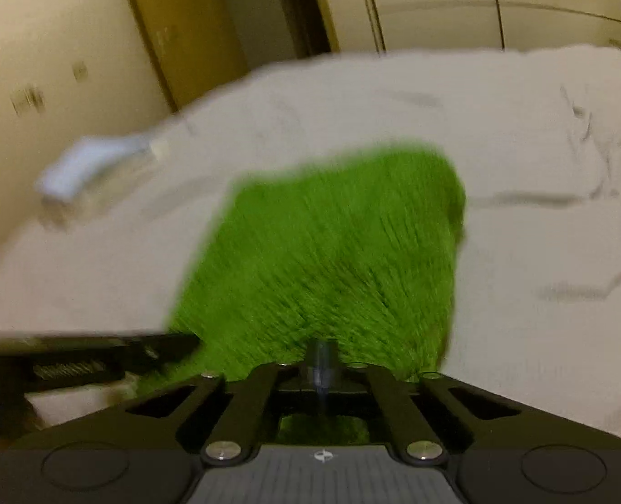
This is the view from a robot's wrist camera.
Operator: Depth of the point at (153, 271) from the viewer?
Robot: 12.6 inches
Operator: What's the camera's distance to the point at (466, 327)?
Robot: 7.4 inches
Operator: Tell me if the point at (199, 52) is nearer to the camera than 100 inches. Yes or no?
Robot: Yes
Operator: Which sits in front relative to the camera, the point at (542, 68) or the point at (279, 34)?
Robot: The point at (542, 68)
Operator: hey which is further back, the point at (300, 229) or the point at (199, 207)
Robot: The point at (199, 207)
